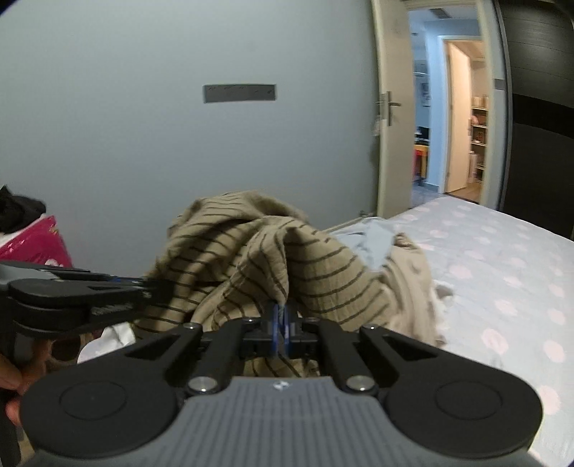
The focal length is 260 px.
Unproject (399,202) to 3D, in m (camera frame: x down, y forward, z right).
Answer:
(-0.294, 2.046, 0.943)

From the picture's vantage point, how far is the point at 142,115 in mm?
971

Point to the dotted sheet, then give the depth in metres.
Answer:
(503, 272), 0.591 metres

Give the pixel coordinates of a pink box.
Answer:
(32, 244)

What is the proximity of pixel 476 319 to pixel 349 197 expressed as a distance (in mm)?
1457

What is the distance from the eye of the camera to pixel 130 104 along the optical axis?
3.005 feet

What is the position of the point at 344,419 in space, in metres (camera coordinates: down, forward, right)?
(0.036, 0.043, 0.012)

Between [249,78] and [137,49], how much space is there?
59.4 centimetres

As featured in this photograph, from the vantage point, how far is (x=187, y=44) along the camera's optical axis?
952 millimetres

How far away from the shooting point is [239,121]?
1.255 metres

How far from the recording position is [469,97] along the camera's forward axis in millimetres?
2637

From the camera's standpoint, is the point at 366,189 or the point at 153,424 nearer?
the point at 153,424

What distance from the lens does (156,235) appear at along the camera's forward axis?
1197 mm

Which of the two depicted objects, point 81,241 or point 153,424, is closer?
point 153,424

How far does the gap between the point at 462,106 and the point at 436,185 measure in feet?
3.841

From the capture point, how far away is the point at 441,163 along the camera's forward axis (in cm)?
274.9

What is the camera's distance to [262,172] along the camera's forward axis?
141.5 centimetres

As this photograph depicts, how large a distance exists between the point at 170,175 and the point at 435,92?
121.45 inches

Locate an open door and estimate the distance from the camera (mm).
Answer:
(389, 107), 1624 mm

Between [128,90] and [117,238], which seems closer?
[128,90]

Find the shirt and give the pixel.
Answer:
(250, 258)
